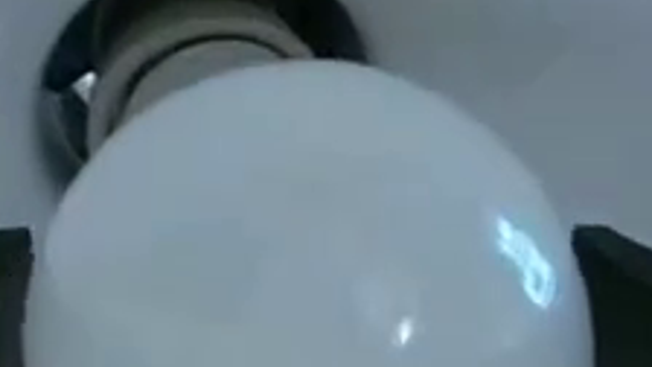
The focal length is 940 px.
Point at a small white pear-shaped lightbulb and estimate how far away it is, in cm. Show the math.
Position in the image: (292, 318)
Edges: (24, 342), (592, 342)
Apparent span = 592 - 24 = 568 px
Physical span: about 5.6 cm
Depth = focal length * physical span / apparent span = 940 * 5.6 / 568 = 9.3 cm
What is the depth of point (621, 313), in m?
0.09
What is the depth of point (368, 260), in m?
0.09
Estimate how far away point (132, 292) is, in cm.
9.0
